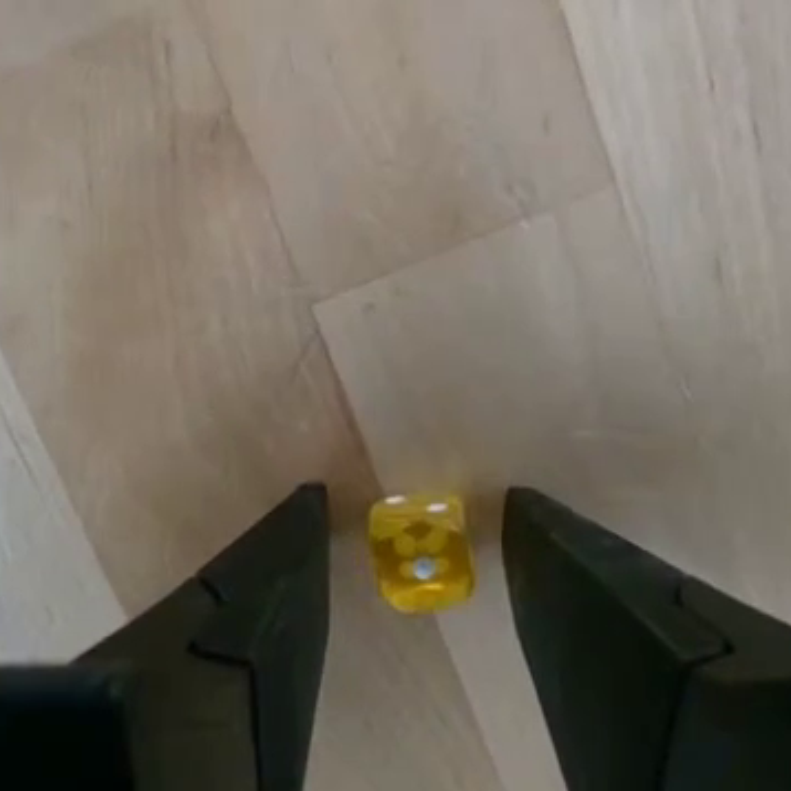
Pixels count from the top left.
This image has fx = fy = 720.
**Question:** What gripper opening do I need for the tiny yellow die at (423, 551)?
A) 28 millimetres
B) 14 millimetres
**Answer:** B)

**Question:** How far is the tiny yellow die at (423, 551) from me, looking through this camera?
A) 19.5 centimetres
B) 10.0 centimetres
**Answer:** B)

